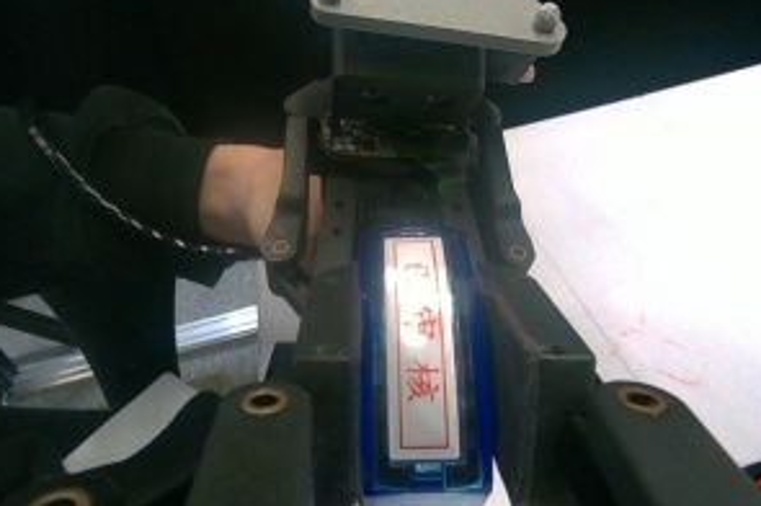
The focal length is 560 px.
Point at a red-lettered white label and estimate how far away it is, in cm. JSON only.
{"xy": [424, 424], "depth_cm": 8.3}
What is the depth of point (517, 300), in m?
0.088
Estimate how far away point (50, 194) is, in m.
0.302
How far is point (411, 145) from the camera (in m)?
0.178
